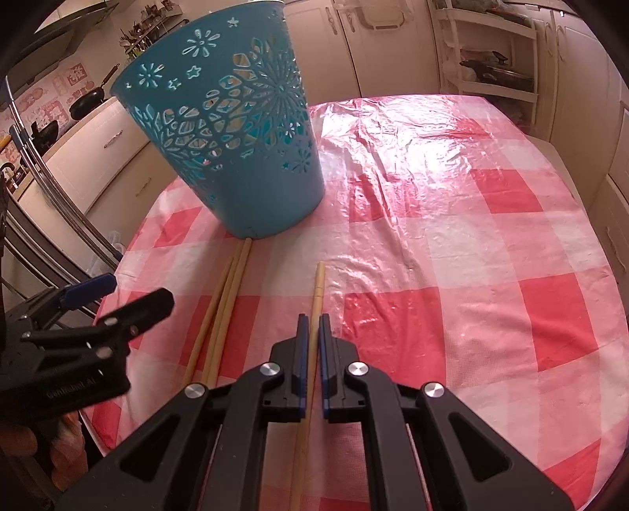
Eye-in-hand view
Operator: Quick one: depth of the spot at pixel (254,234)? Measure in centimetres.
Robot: Approx. 18.4 centimetres
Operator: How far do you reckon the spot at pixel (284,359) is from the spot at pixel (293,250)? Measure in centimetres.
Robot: Approx. 9.4 centimetres
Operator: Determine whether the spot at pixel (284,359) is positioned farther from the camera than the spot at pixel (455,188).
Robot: No
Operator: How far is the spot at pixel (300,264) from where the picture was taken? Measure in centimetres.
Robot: Approx. 16.3 centimetres
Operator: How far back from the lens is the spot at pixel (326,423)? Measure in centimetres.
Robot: Approx. 9.9 centimetres
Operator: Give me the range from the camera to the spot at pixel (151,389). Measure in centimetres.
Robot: Approx. 13.1 centimetres
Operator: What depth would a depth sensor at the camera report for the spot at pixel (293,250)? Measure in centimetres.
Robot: Approx. 17.2 centimetres
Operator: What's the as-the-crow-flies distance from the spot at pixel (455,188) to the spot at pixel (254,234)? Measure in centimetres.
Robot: Approx. 16.4 centimetres
